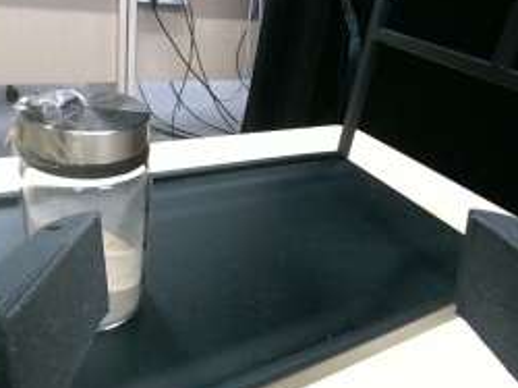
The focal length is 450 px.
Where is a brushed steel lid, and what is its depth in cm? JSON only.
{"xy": [79, 135], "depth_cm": 17.0}
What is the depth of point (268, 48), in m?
1.39
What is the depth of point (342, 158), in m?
0.46
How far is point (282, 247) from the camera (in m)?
0.31
